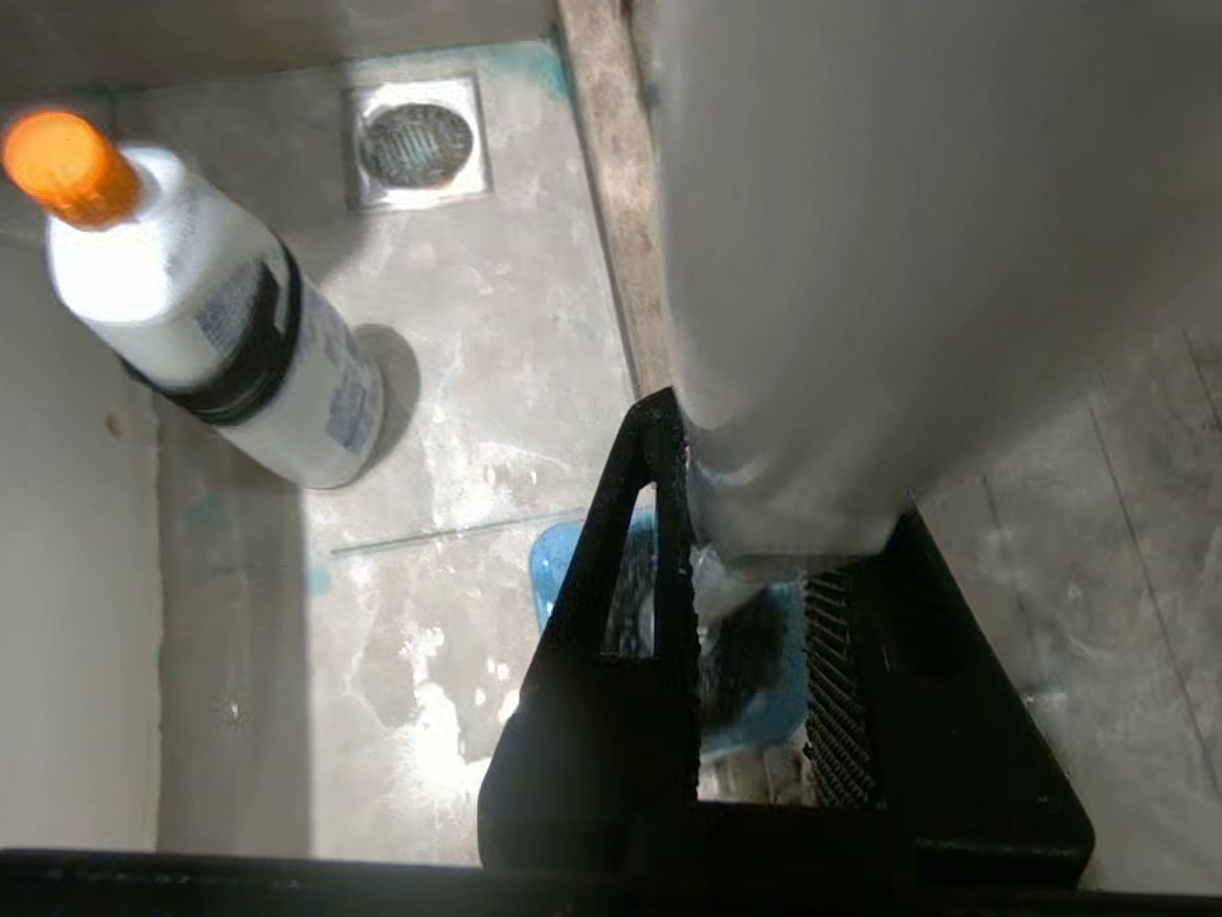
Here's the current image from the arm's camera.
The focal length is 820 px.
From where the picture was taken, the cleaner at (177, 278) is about 30.1 centimeters away.
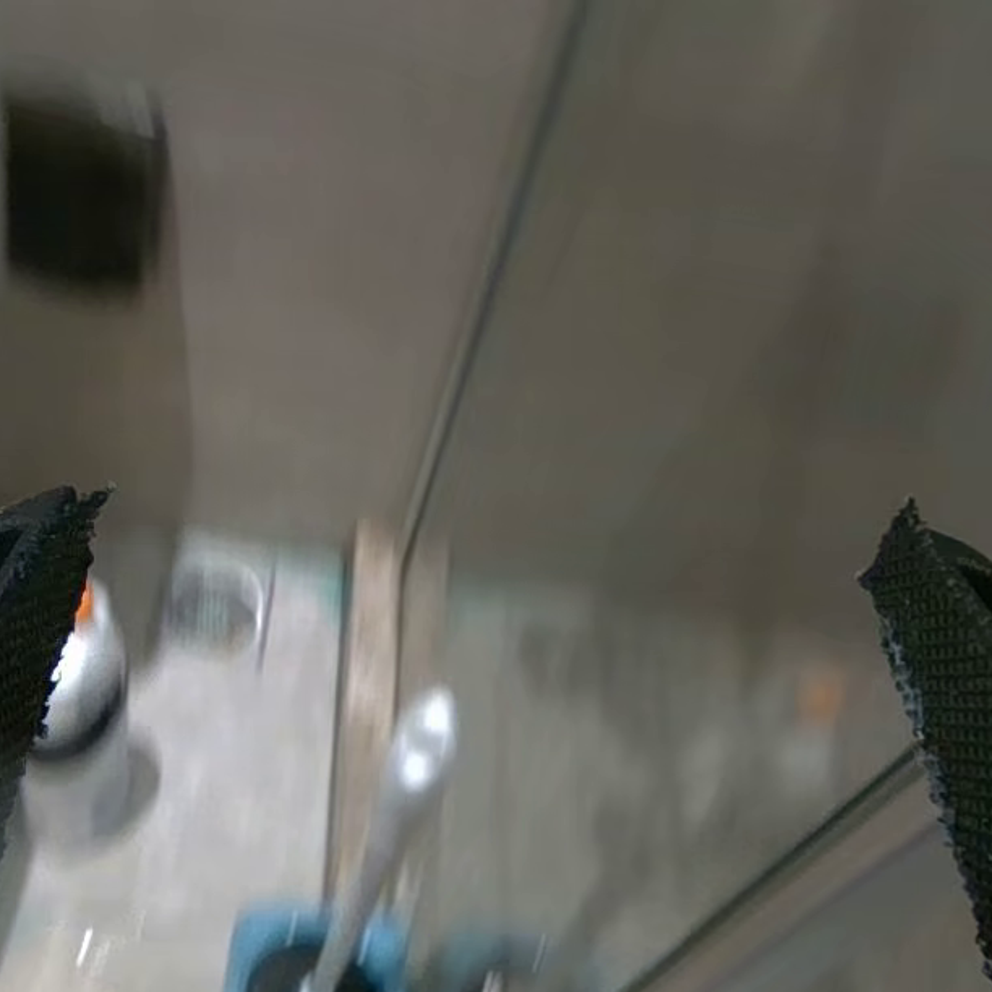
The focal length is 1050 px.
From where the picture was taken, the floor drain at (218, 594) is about 94.8 centimeters away.
